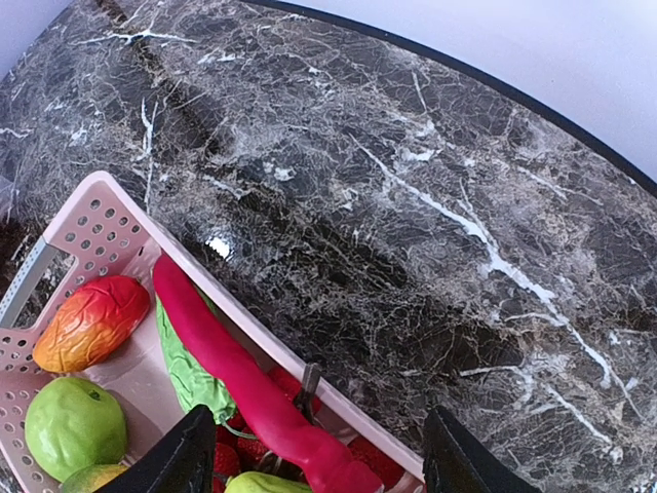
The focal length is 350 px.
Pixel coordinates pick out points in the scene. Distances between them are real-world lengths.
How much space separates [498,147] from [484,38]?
107 millimetres

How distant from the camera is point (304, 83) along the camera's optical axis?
0.290 metres

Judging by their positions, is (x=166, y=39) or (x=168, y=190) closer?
(x=168, y=190)

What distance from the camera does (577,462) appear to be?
0.571 feet

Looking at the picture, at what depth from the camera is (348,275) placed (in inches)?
9.36

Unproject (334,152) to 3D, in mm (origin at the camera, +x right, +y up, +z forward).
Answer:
(12, 73, 265)

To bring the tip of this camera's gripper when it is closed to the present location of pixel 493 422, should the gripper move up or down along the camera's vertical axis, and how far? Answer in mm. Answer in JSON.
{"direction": "down", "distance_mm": 65}

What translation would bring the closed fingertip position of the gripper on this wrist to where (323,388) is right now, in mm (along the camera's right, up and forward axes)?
(2, -8, 48)

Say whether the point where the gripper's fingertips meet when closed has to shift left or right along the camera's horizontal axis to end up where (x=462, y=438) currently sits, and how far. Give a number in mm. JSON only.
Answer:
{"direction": "right", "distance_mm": 35}

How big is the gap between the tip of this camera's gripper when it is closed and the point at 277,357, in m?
0.056

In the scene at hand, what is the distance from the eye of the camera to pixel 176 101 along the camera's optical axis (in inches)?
12.11

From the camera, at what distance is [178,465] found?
65 mm

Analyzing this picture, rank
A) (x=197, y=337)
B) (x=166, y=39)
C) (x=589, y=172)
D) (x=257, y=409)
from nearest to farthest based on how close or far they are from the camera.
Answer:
(x=257, y=409)
(x=197, y=337)
(x=589, y=172)
(x=166, y=39)

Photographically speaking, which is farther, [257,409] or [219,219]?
[219,219]

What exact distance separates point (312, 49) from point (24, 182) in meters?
0.372

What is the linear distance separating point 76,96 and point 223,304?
0.392m

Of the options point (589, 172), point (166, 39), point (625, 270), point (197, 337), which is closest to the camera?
point (197, 337)

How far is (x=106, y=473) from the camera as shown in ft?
0.477

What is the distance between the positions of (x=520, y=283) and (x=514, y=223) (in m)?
0.045

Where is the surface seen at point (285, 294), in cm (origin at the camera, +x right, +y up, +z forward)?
(-2.3, -3.2, 24.0)

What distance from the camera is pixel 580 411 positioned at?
0.607ft

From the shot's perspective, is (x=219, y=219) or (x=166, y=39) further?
(x=166, y=39)

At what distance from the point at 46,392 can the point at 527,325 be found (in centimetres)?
33.0

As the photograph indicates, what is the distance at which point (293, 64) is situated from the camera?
0.299 meters

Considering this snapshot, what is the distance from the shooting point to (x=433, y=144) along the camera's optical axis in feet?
0.841

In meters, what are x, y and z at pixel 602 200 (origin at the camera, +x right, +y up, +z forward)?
(0.234, 0.038, 0.224)

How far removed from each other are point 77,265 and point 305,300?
16.9cm
